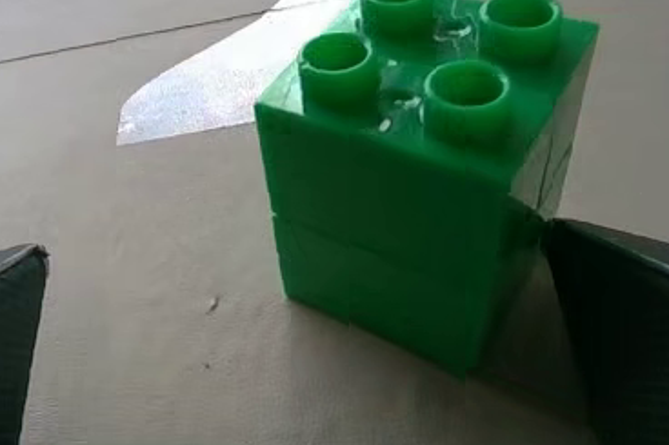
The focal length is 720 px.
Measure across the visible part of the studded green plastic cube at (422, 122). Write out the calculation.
Real size ≈ 4.9 cm
Edge pixels: (333, 316), (480, 0)
Size in pixels = √((480 − 333)² + (316 − 0)²) = 349 px
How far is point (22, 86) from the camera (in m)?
0.181
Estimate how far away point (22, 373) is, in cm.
8.7
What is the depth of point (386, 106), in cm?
8.3
